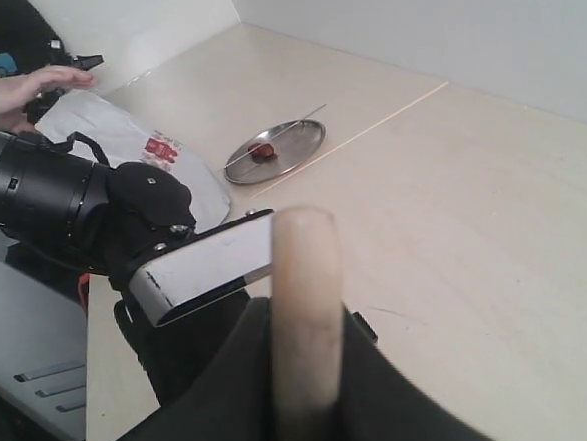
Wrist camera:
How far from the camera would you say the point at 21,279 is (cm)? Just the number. 125.6
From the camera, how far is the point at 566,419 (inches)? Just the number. 14.8
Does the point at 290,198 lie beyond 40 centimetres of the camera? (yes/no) yes
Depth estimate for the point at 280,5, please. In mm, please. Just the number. 1462
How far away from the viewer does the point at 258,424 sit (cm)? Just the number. 7.0
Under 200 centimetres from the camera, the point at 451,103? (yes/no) yes
